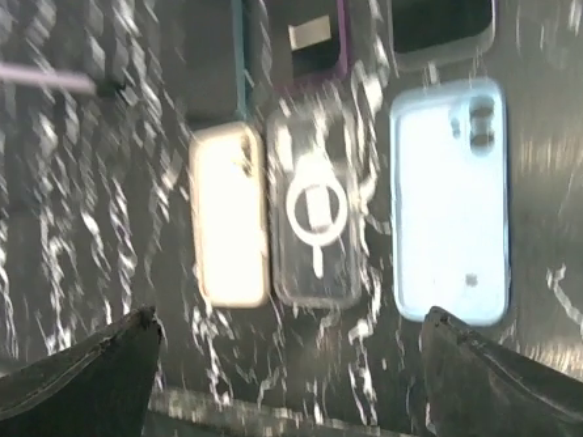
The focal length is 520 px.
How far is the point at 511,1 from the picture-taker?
330 mm

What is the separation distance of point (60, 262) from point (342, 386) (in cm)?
40.5

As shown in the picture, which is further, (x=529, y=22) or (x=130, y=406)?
(x=529, y=22)

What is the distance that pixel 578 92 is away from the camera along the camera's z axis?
1.004ft

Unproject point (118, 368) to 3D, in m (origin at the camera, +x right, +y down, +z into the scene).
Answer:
(-0.039, 0.033, 0.112)

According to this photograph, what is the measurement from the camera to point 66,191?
2.036 ft

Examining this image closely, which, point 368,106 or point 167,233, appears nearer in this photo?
point 368,106

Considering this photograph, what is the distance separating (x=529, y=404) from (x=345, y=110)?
0.34 meters

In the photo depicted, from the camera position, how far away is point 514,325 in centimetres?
32.3

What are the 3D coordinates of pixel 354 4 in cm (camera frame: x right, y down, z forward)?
(4.7, -16.1, 39.5)

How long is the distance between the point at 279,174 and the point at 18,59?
46.4cm

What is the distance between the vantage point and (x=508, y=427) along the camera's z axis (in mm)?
86

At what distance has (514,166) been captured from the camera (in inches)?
12.85

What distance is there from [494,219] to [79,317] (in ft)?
1.59

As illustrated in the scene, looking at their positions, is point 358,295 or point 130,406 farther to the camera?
point 358,295

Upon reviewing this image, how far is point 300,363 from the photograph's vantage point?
419mm

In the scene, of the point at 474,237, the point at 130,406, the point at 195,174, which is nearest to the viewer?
the point at 130,406

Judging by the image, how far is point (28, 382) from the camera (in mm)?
88

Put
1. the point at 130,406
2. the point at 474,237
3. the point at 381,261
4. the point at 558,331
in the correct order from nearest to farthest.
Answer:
the point at 130,406, the point at 558,331, the point at 474,237, the point at 381,261

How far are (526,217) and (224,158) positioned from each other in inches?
10.15

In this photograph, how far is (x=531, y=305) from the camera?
0.32 m

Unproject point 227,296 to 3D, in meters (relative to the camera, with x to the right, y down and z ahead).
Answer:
(-0.058, 0.071, 0.461)

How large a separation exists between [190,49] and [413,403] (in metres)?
0.37
